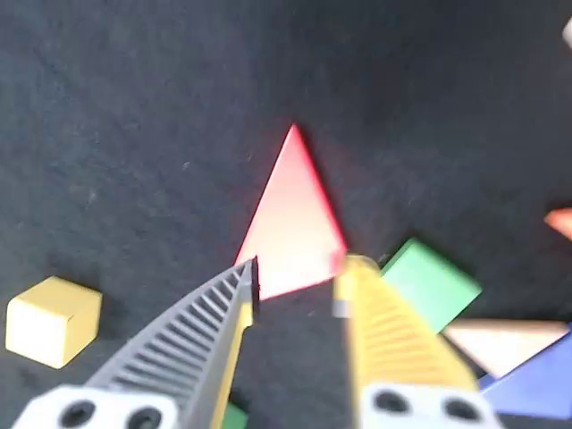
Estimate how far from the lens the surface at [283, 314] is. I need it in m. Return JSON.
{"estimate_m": 0.189}
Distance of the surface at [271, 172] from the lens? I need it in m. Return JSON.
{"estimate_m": 0.169}
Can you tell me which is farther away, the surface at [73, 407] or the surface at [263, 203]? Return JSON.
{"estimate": "surface at [263, 203]"}
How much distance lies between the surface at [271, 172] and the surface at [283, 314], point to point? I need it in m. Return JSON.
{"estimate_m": 0.068}
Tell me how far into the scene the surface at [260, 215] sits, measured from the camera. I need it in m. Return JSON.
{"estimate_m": 0.176}
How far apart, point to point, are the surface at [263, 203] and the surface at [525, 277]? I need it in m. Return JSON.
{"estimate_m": 0.111}
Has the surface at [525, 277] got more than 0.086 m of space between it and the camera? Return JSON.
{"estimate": true}
